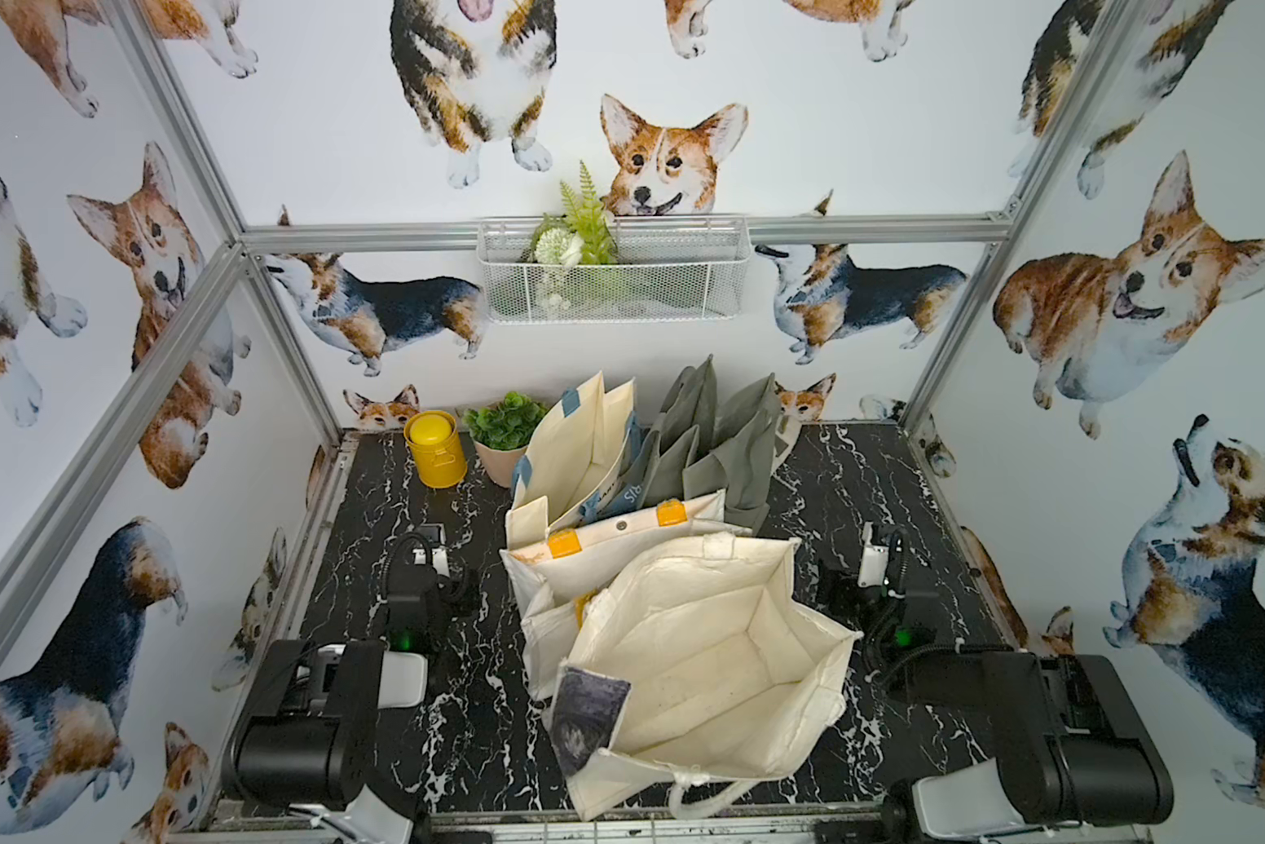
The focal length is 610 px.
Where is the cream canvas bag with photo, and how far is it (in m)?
(704, 671), 0.910 m
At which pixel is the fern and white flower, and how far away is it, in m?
(588, 236), 0.836 m
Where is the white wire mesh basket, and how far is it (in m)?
(553, 270), 0.856 m
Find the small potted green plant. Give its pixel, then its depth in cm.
(500, 430), 104.6 cm
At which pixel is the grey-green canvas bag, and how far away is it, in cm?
(733, 442), 82.1 cm
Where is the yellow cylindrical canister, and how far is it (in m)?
(433, 435), 1.070 m
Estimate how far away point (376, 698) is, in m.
0.520
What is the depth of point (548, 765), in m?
0.830
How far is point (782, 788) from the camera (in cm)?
81.1
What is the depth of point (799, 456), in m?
1.198
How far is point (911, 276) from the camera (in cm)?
102.5
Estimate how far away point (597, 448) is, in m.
1.129
